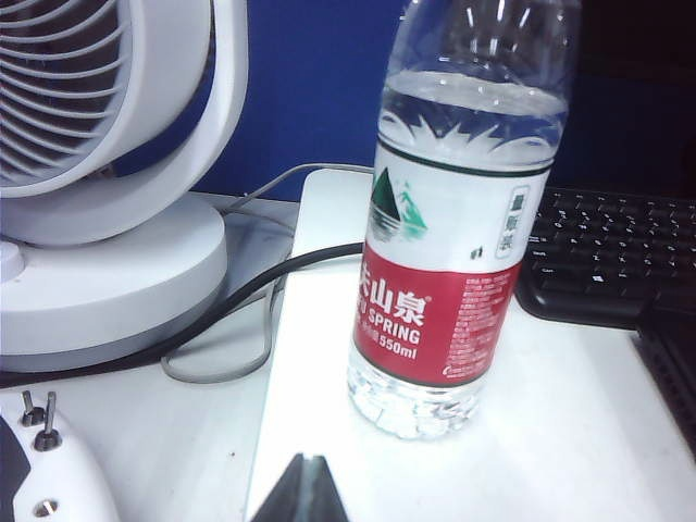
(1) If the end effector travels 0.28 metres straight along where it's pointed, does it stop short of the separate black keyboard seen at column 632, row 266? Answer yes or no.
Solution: No
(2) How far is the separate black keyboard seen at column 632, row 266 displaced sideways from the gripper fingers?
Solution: Right by 0.181 metres
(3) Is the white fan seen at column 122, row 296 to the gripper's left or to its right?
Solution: Left
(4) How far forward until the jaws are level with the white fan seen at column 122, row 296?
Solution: 0.140 metres
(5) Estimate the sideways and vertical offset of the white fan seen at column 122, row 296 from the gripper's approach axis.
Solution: Left by 0.108 metres, then down by 0.054 metres
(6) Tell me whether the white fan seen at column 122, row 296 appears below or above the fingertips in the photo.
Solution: Above
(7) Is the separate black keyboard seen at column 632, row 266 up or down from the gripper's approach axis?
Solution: Down
